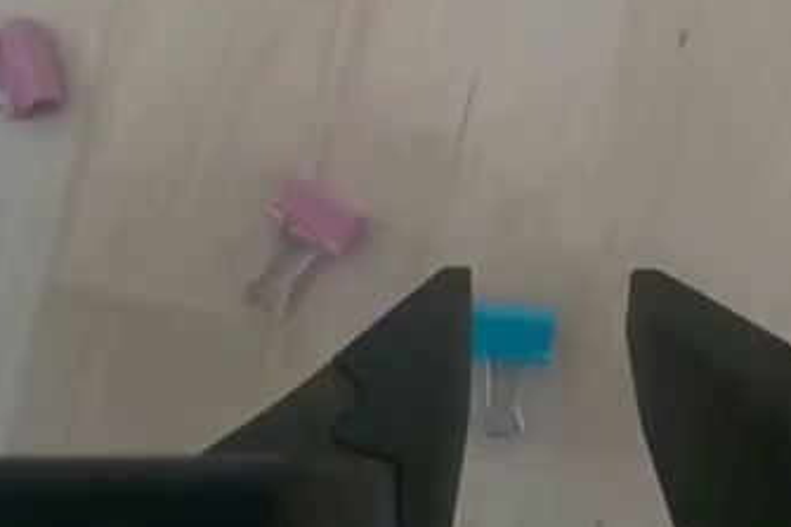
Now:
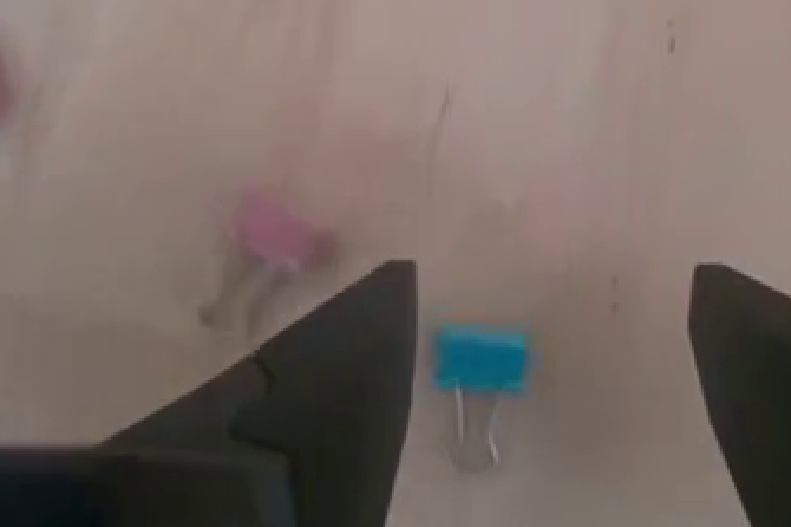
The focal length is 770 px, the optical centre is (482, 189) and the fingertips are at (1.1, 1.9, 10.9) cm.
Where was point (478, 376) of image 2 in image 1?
[505, 349]
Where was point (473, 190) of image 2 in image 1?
[498, 177]
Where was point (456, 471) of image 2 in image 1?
[485, 436]
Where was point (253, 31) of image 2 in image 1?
[291, 32]
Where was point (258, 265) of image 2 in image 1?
[299, 248]
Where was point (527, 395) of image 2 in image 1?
[552, 367]
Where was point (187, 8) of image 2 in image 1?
[231, 10]
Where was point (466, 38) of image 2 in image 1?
[489, 37]
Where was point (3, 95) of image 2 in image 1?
[66, 92]
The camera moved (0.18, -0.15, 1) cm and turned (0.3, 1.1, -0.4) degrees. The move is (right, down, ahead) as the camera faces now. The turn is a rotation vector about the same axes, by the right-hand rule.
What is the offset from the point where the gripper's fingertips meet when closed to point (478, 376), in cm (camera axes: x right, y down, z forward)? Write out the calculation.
Same point in image 1: (505, 349)
Lens distortion: small
With the camera's turn undone = (505, 349) rotated by (-0.3, -1.1, 0.4) degrees = (489, 353)
Disparity in y = 353 - 376 = -23 px
Pixels from centre = 353 - 189 = 164 px
Depth = (focal length * move down - pixels from centre * move ahead) / disparity = (770 * (-0.15) - 164 * 1) / (-23) = (-115.5 - 164) / (-23) = -279.5 / (-23) = 12.2 cm
Right of the camera = (x - centre x) * depth / focal length = (478 - 482) * 12.2 / 770 = -0.1 cm
Down from the camera = (y - centre y) * depth / focal length = (376 - 189) * 12.2 / 770 = 3.0 cm
Offset = (right, down, depth) - fingertips = (-0.1, 3.0, 12.2) - (1.1, 1.9, 10.9) = (-1.2, 1.1, 1.3) cm
Would closing now pinch that exact spot? maybe
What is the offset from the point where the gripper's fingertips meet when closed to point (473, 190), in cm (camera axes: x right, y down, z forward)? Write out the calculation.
Same point in image 1: (498, 177)
Lens distortion: small
With the camera's turn undone = (498, 177) rotated by (-0.3, -1.1, 0.4) degrees = (483, 181)
Disparity in x = 483 - 473 = 10 px
Pixels from centre = 483 - 482 = 1 px
Depth = (focal length * move right - pixels from centre * move ahead) / disparity = (770 * 0.18 - 1 * 1) / 10 = (138.6 - 1) / 10 = 137.6 / 10 = 13.8 cm
Right of the camera = (x - centre x) * depth / focal length = (473 - 482) * 13.8 / 770 = -0.2 cm
Down from the camera = (y - centre y) * depth / focal length = (190 - 189) * 13.8 / 770 = 0.0 cm
Offset = (right, down, depth) - fingertips = (-0.2, 0.0, 13.8) - (1.1, 1.9, 10.9) = (-1.3, -1.9, 2.9) cm
Would closing now pinch that exact spot? no
